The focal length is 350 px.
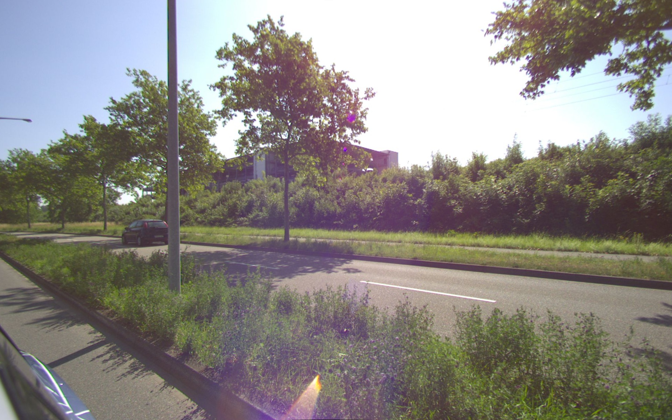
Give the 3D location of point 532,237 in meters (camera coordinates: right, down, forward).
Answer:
(10.36, 1.40, 17.91)

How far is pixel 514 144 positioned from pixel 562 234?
40.0 feet

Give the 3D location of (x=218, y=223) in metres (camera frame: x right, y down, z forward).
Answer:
(-13.78, 1.73, 42.92)

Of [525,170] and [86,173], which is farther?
[86,173]

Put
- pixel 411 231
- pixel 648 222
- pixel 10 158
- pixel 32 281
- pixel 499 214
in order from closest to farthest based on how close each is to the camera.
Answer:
pixel 32 281, pixel 648 222, pixel 499 214, pixel 411 231, pixel 10 158

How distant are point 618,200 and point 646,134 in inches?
322

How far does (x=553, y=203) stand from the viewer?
1911 centimetres

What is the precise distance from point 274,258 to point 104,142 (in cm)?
1905

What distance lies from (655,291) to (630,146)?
19.9 meters

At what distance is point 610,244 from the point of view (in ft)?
42.6

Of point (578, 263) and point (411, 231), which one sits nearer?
point (578, 263)

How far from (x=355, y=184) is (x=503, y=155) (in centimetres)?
1305

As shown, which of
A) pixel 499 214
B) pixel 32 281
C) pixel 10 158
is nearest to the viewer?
pixel 32 281

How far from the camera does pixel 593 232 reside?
17289mm

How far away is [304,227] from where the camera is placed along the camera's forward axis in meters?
32.3

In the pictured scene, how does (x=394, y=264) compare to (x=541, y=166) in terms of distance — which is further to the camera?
(x=541, y=166)

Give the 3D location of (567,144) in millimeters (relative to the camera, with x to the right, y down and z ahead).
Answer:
(17181, -4516, 25346)

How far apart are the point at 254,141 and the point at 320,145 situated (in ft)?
16.4

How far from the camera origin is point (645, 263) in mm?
9065

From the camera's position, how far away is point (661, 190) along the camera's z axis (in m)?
16.1

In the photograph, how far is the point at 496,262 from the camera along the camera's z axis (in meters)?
9.21

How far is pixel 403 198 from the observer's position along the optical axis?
26688mm

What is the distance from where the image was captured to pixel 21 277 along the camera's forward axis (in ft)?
30.3
